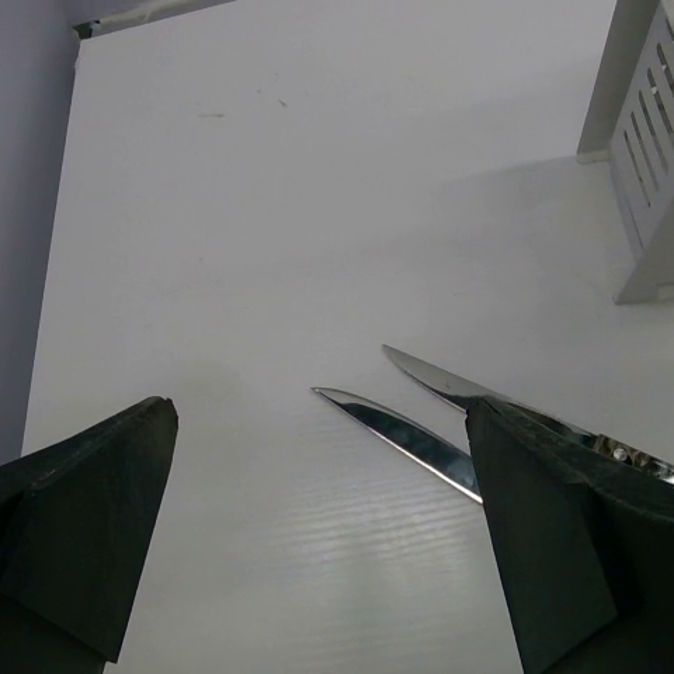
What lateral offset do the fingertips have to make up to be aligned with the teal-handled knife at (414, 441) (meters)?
right: 0.045

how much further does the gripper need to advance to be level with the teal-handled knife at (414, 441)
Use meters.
0.059

